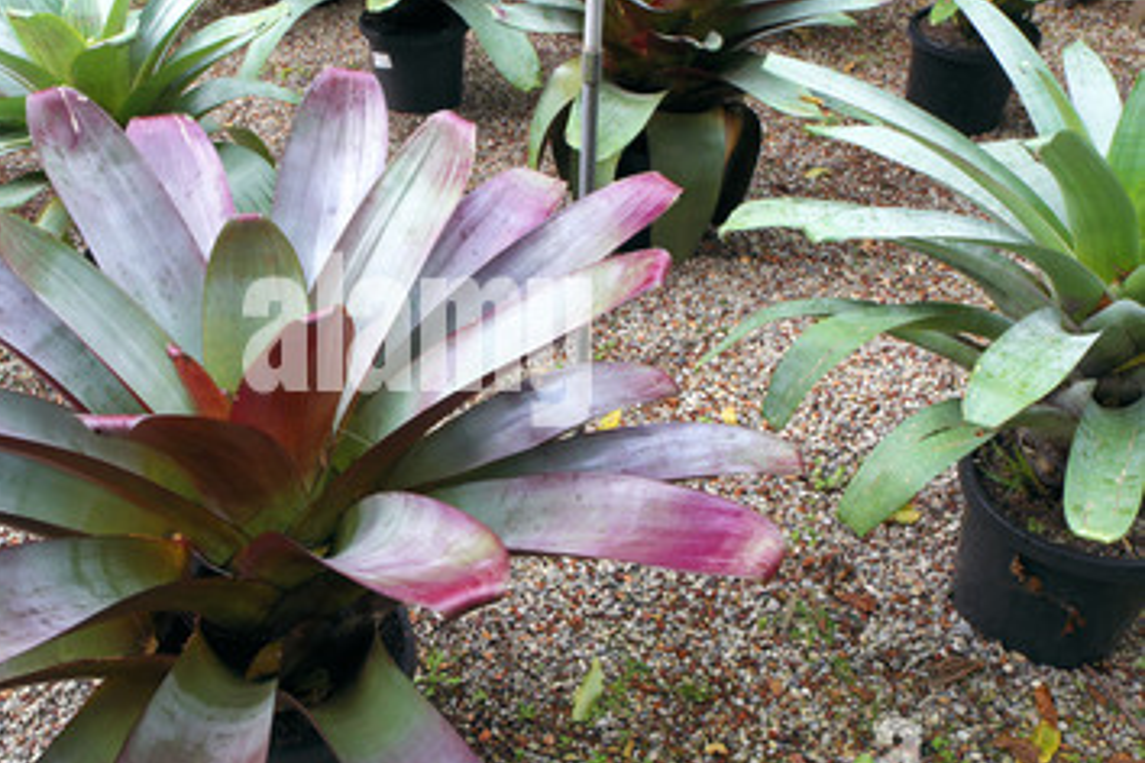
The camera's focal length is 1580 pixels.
When you look at this photo, can you tell me which of the two, the green leaf located at 92,311 or the pot rim located at 959,50, is positioned farther away from the camera that took it? the pot rim
Need the pot rim located at 959,50's length. 0.28 m
